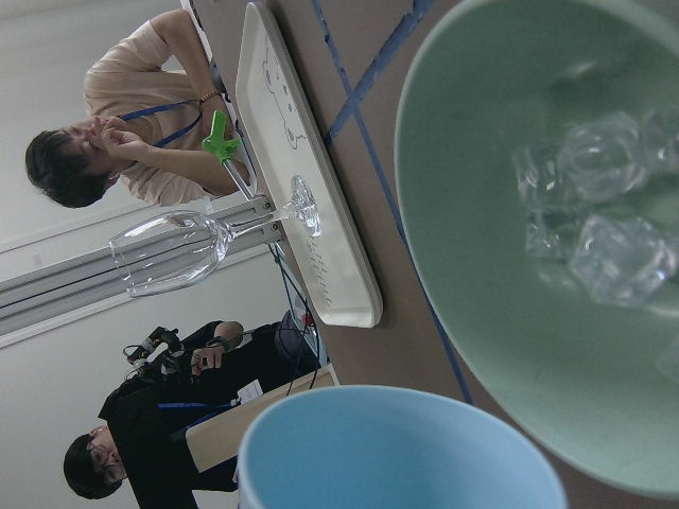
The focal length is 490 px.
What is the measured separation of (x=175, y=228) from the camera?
0.473 m

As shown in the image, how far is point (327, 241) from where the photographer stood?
511 mm

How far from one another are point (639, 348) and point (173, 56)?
5.016ft

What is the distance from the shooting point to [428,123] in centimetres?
17.0

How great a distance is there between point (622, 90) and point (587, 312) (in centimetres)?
7.8

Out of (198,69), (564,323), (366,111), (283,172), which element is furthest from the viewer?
(198,69)

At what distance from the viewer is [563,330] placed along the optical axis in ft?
0.601

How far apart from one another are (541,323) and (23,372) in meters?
2.668

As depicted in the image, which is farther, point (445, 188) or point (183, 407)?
point (183, 407)

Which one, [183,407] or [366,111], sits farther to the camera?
[183,407]

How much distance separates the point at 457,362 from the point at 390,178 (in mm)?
132

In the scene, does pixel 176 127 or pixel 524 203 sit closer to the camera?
pixel 524 203

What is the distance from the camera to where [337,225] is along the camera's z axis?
0.458 meters

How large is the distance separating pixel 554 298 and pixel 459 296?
35 millimetres

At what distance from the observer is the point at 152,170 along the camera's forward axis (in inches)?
56.93

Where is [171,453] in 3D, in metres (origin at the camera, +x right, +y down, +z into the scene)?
(-0.412, 0.479, 1.204)

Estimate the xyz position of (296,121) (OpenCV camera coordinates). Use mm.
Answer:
(-41, -129, 466)

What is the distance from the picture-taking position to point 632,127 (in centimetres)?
14.9

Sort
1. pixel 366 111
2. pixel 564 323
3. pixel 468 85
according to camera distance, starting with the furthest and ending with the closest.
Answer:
pixel 366 111 > pixel 564 323 > pixel 468 85

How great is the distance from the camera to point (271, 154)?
0.606m

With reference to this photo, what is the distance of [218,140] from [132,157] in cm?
25.4

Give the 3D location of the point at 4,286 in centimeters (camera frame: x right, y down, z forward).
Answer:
(-41.4, 3.6, 60.7)

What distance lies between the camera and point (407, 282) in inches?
14.32
